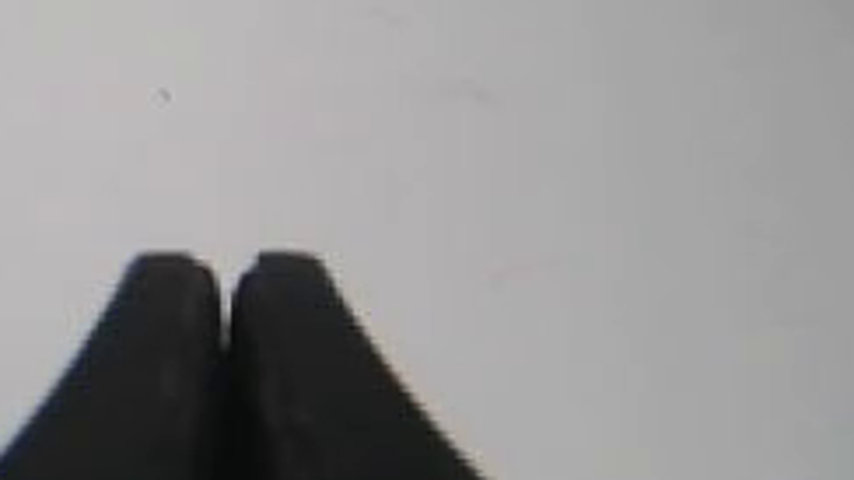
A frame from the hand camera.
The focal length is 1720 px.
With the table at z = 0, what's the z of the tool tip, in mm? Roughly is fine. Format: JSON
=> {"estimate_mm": 171}
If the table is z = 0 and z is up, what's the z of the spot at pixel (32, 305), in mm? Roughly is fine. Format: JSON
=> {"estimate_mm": 0}
